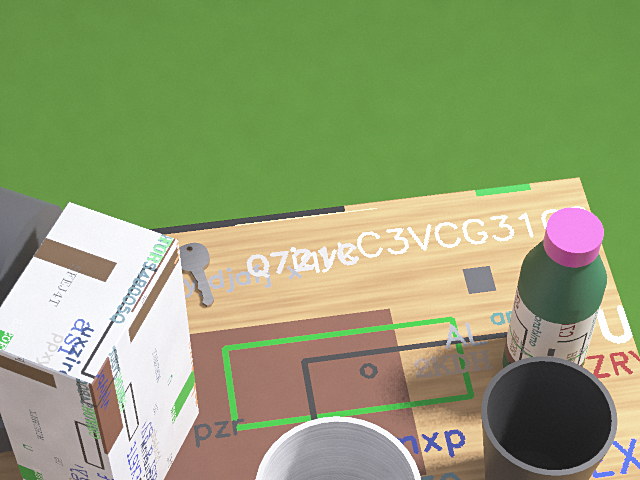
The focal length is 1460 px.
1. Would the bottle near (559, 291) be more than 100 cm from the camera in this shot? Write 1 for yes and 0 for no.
0
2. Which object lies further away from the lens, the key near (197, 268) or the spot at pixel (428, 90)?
the spot at pixel (428, 90)
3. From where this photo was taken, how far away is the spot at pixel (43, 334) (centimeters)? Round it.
68 cm
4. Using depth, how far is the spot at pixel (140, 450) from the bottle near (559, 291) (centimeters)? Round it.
24 cm
